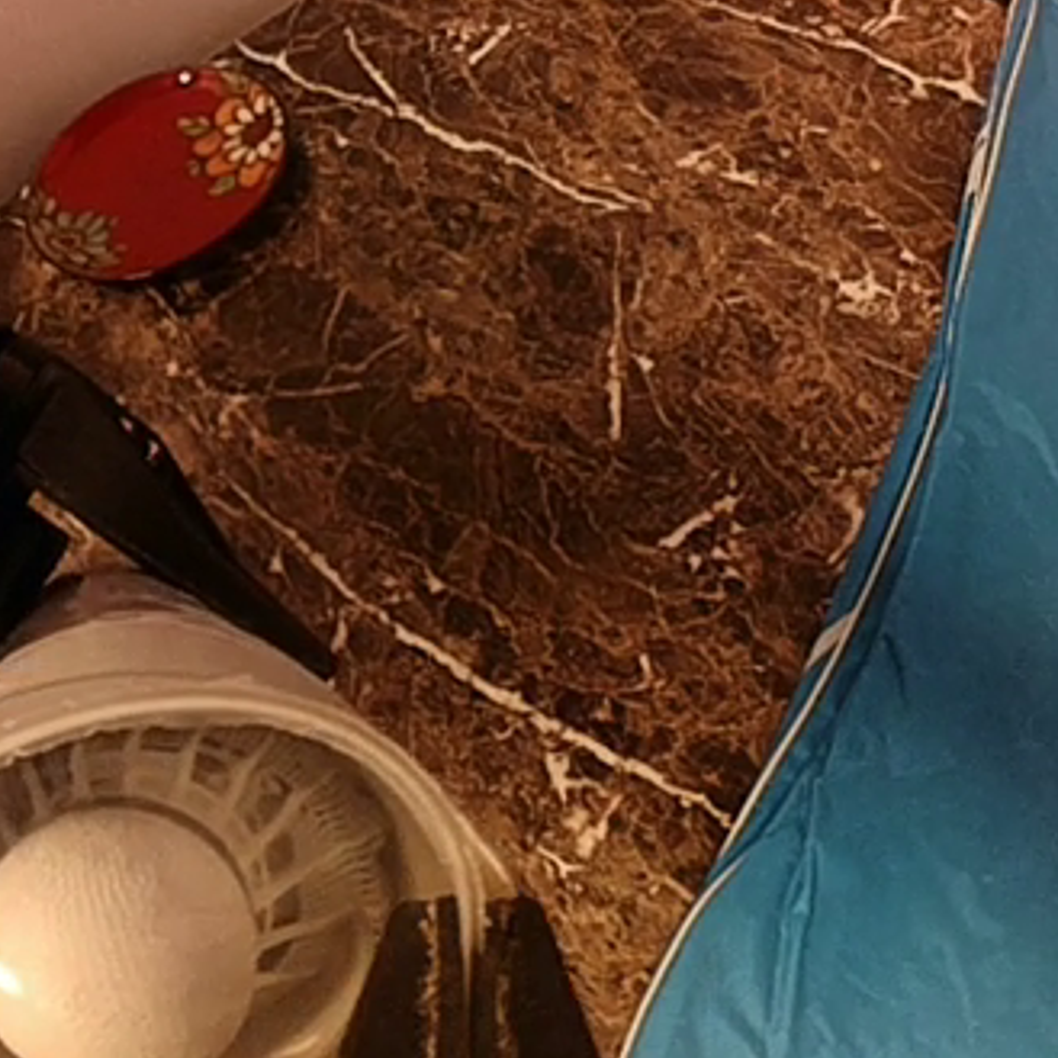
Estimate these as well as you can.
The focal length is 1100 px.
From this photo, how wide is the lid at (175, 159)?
0.156 m
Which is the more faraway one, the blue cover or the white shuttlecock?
the blue cover
